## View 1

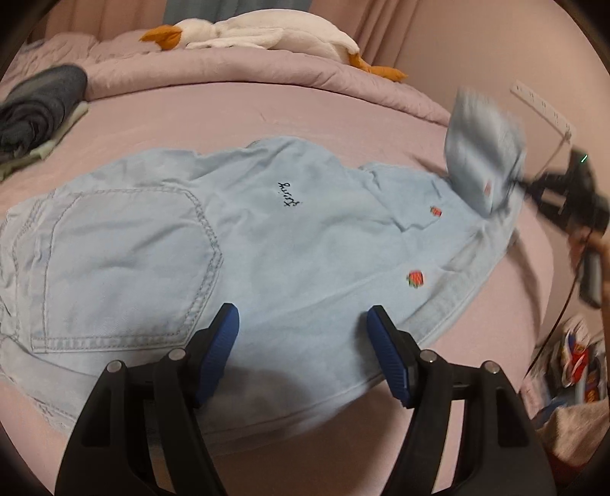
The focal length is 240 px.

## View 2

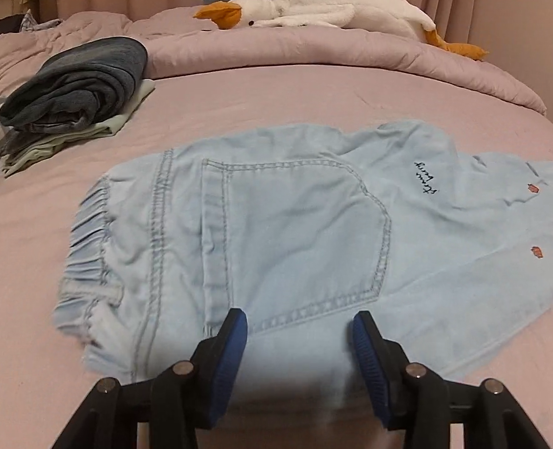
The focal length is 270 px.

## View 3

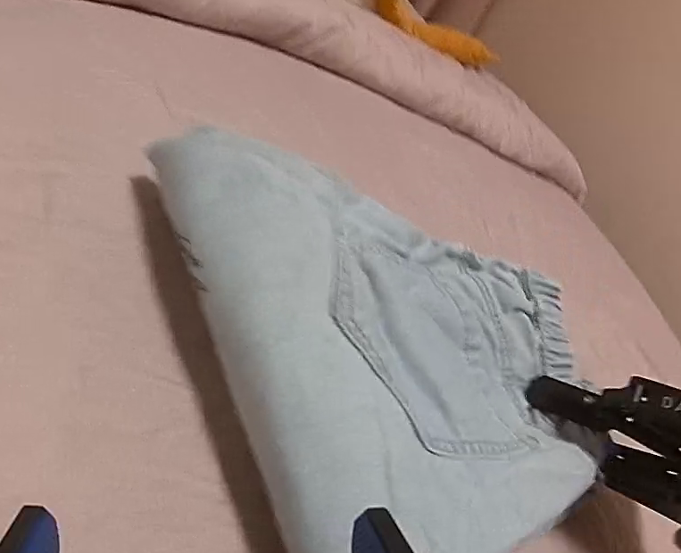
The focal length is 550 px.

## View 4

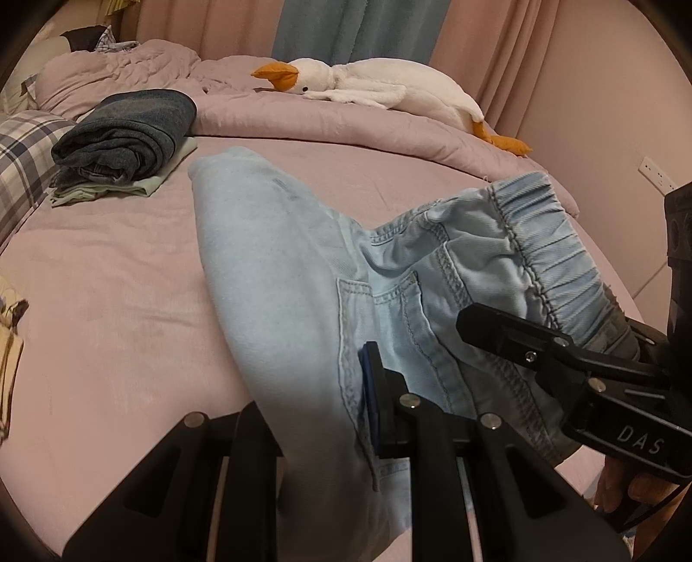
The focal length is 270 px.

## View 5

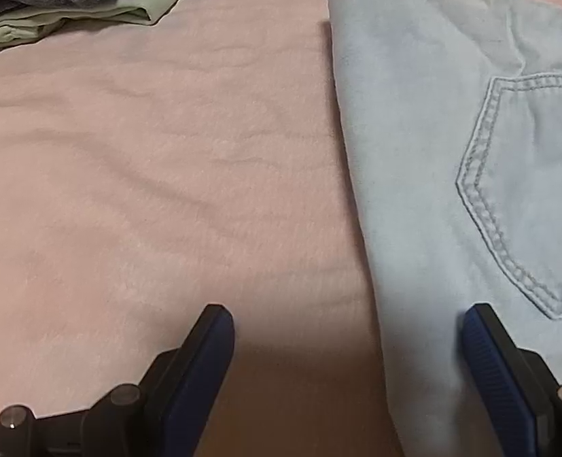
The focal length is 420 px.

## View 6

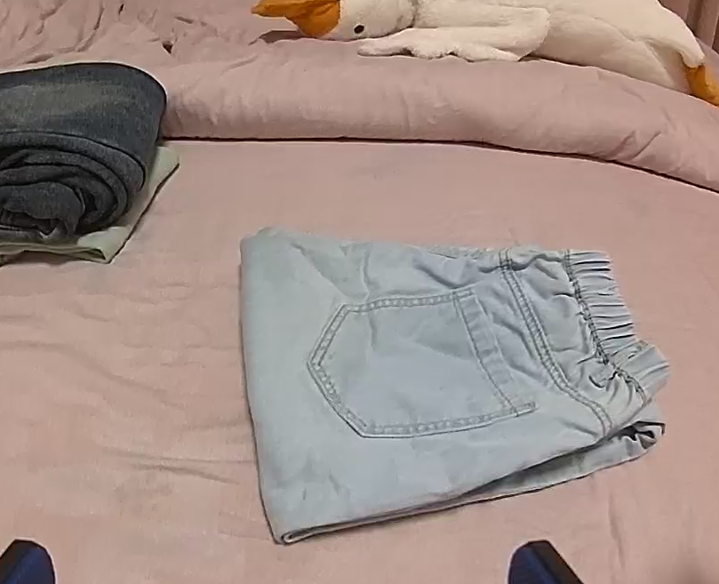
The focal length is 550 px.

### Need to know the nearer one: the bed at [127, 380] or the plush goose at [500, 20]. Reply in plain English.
Looks like the bed.

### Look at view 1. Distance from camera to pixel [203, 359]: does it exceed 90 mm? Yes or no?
No

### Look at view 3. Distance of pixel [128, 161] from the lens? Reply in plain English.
It's about 265 mm away.

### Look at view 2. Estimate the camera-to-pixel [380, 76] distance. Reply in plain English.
I'd estimate 438 mm.

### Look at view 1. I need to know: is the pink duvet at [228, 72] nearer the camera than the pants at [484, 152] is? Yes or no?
No

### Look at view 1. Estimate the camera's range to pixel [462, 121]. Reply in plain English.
That's 238 mm.

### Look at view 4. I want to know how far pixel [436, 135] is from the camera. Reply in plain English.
I'd estimate 517 mm.

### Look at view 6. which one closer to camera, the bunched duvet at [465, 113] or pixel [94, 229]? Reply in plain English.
Pixel [94, 229], I think.

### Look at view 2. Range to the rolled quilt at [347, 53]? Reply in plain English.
Approximately 458 mm.

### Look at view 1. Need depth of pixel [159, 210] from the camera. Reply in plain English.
Somewhere near 130 mm.

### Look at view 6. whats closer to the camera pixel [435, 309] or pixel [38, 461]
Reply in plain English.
Should be pixel [38, 461].

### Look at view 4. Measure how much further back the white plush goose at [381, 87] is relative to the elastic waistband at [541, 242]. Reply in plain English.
It's 453 mm deeper.

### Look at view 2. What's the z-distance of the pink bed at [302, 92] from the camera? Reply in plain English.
Maybe 345 mm.

